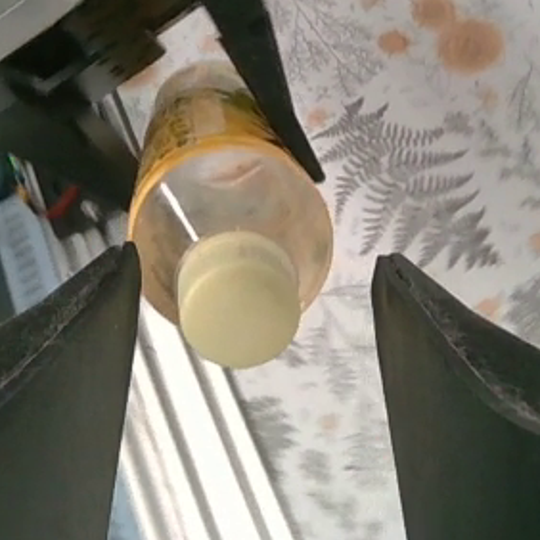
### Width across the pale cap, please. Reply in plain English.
Roughly 2.9 cm.

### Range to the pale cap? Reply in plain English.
Roughly 17.9 cm.

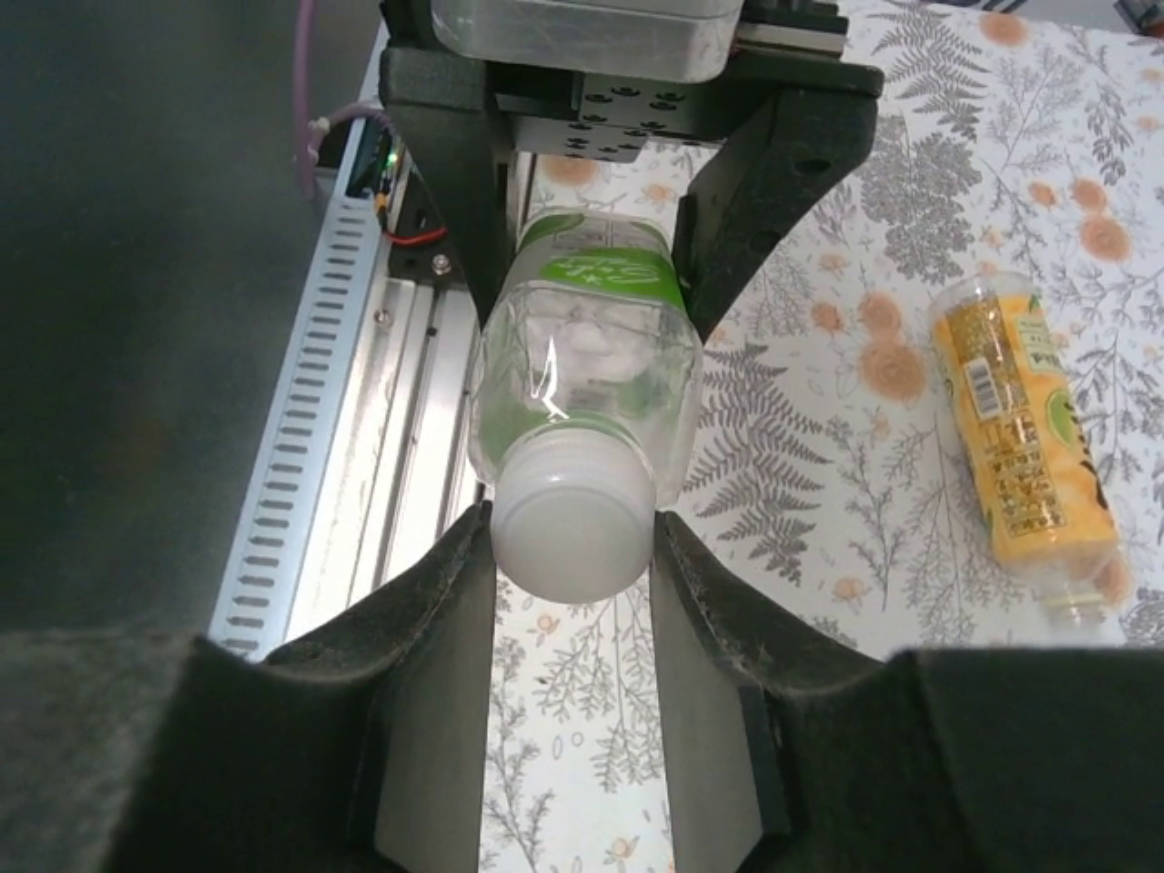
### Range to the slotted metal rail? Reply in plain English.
Roughly 42.7 cm.

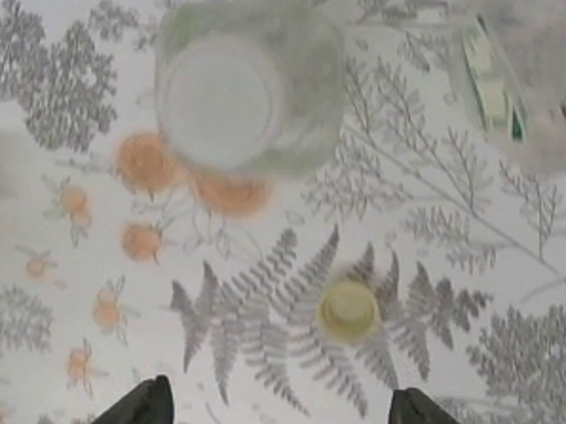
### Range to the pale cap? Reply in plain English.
Roughly 37.0 cm.

